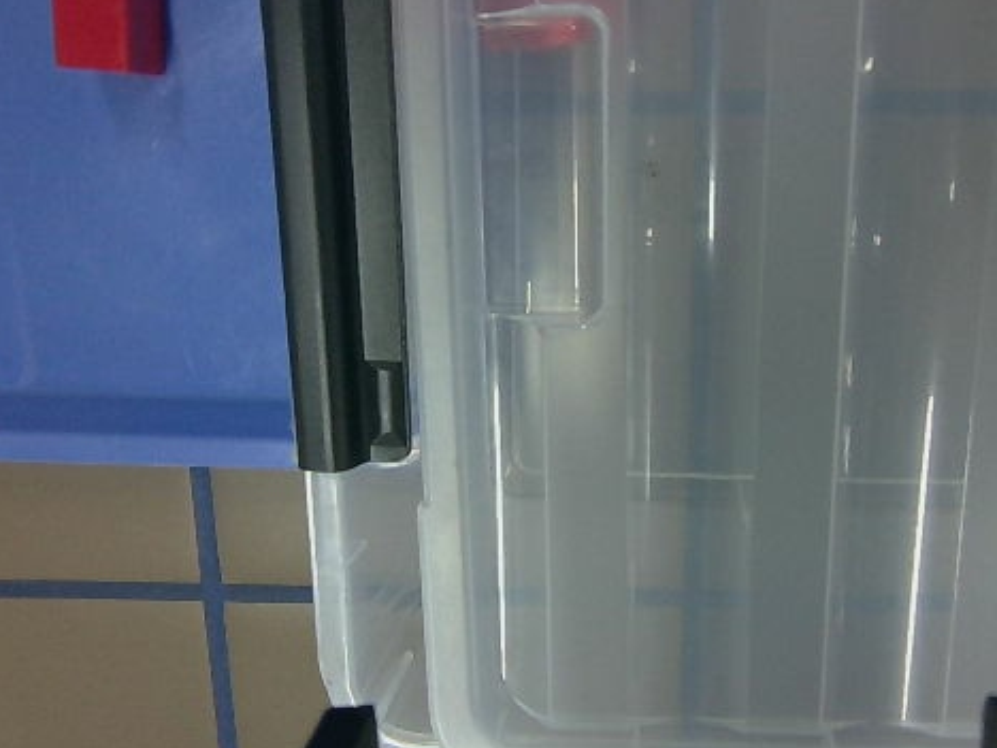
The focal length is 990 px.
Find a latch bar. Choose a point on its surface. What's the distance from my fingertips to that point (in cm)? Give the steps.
Where the fingertips would meet: pixel (674, 722), depth ≈ 16.0 cm
Latch bar: pixel (329, 171), depth ≈ 26.8 cm
Forward = object depth - fingertip depth = 26.8 - 16.0 = 10.8 cm
Right of the fingertips ≈ -8.5 cm
Down from the fingertips ≈ -11.1 cm
Distance = √(forward² + right² + down²) = √(10.8² + (-8.5)² + (-11.1)²) = 17.7 cm
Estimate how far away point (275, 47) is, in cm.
25.9
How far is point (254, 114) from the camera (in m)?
0.43
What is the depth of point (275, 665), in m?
0.51
